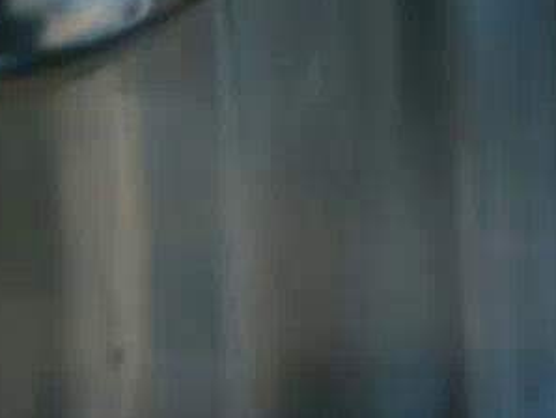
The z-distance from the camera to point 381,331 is 7.6 inches.
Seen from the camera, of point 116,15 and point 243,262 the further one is point 243,262.
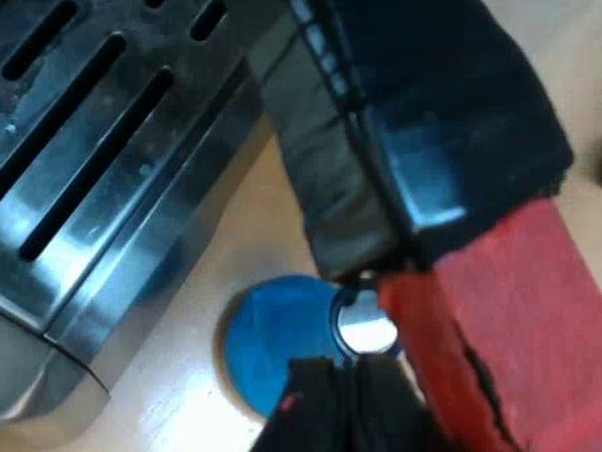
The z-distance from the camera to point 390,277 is 3.6 inches.
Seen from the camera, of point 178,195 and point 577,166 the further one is point 577,166.
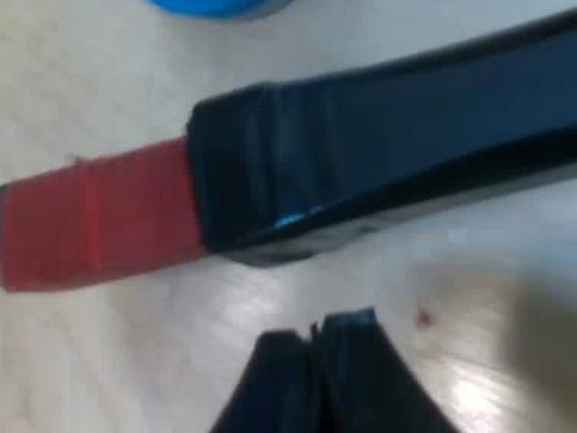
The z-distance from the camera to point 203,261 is 7.2 inches.
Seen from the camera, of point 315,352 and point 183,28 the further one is point 183,28.
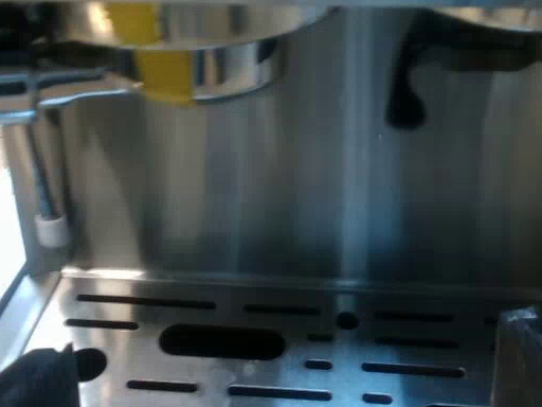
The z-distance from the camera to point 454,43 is 8.9 inches.
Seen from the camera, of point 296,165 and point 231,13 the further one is point 296,165.
